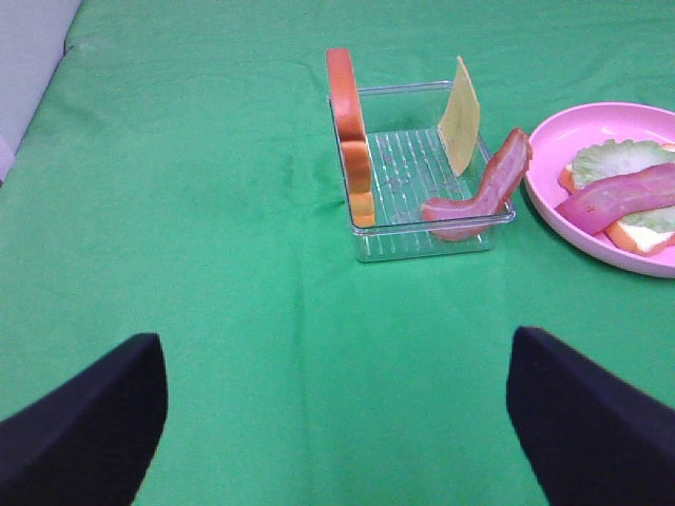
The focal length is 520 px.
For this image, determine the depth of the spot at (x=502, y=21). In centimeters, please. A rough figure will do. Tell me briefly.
It's roughly 71 cm from the lens.
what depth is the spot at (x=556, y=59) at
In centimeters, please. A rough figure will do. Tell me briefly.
I'd estimate 64 cm.
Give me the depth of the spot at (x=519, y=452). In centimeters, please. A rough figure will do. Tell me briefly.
Around 34 cm.
